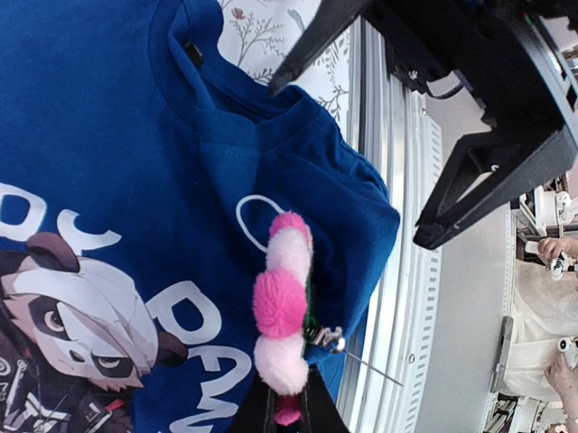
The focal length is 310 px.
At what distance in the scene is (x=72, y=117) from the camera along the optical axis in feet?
0.419

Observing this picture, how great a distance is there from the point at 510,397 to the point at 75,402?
989 millimetres

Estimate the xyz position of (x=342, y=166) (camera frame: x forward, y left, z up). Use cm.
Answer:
(20.0, -3.7, 3.0)

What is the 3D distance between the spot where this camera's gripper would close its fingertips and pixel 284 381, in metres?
0.026

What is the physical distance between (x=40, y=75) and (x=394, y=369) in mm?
361

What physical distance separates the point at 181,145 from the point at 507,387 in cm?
92.4

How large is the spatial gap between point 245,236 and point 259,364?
0.096 m

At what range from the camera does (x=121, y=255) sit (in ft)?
0.452

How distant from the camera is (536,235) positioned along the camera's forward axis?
0.724 m

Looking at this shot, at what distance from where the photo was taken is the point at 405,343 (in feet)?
0.901

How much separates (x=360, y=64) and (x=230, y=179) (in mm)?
200

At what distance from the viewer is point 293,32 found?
226mm

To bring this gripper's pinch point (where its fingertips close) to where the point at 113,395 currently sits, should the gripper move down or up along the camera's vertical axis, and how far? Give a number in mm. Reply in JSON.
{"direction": "down", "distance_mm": 46}

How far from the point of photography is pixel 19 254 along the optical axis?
0.109m

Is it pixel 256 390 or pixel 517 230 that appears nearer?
pixel 256 390

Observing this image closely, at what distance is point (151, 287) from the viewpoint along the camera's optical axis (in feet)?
0.473

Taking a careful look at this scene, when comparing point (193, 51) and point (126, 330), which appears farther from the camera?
point (193, 51)

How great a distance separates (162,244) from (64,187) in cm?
5.9

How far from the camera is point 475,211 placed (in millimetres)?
103

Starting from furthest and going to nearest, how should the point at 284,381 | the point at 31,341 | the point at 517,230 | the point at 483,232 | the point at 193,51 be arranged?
the point at 517,230
the point at 483,232
the point at 193,51
the point at 31,341
the point at 284,381

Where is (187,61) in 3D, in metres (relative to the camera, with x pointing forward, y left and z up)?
(0.161, 0.058, 0.089)

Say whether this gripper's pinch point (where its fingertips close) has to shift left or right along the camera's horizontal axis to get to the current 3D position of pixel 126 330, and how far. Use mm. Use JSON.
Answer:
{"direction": "left", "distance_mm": 81}

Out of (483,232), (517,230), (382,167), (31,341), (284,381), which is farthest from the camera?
(517,230)

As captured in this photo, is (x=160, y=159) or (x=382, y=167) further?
(x=382, y=167)

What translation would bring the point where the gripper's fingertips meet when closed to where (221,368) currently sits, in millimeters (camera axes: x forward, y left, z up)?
(67, 38, -38)

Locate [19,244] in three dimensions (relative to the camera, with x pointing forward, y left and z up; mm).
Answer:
(109, 128, -15)

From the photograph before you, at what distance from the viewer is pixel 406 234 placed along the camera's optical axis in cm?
28.6
